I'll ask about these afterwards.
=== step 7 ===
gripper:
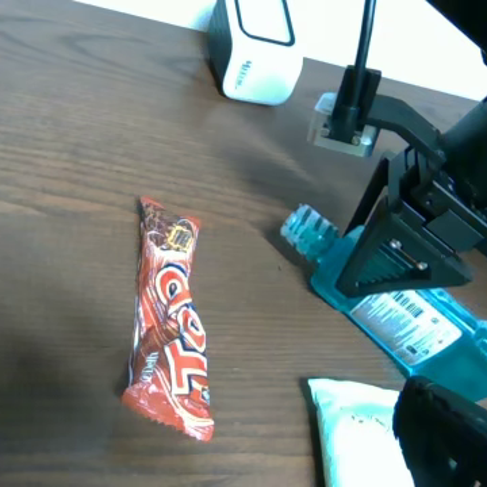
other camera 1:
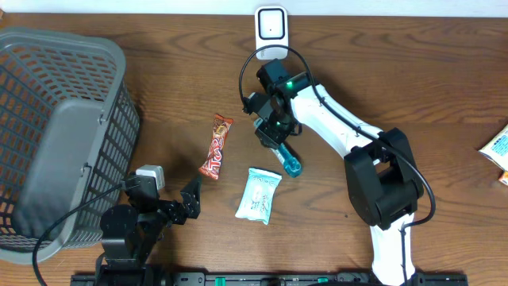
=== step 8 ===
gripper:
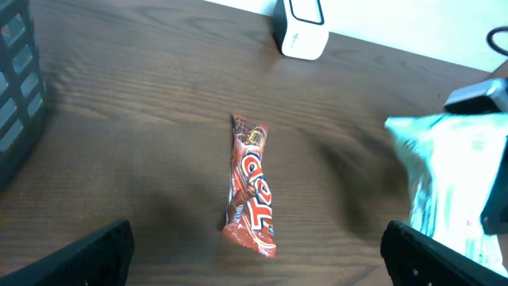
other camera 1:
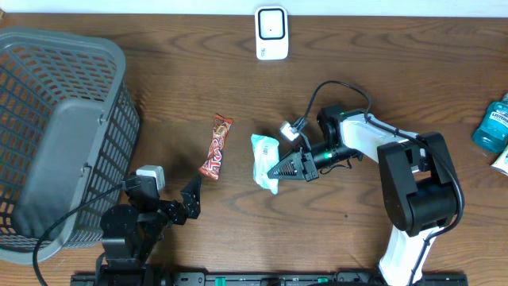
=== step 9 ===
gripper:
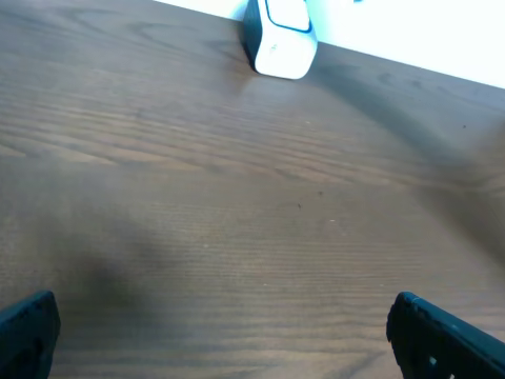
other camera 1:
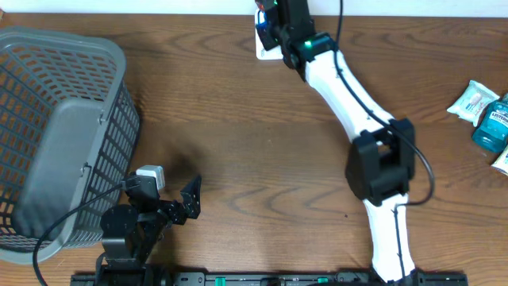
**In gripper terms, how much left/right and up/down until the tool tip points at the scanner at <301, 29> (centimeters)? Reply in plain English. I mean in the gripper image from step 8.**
The offset is 8.1 centimetres to the right and 5.4 centimetres up.

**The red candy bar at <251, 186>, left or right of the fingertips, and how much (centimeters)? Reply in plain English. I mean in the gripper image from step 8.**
0.4 centimetres to the left.

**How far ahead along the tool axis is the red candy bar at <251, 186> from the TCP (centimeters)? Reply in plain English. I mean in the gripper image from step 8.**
About 14.3 centimetres along the axis.

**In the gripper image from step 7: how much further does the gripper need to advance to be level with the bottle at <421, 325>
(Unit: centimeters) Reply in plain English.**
About 17.9 centimetres.

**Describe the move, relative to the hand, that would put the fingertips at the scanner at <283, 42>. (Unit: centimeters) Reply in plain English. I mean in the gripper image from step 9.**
Should be 8.3 centimetres to the right, 4.9 centimetres up and 43.0 centimetres forward.

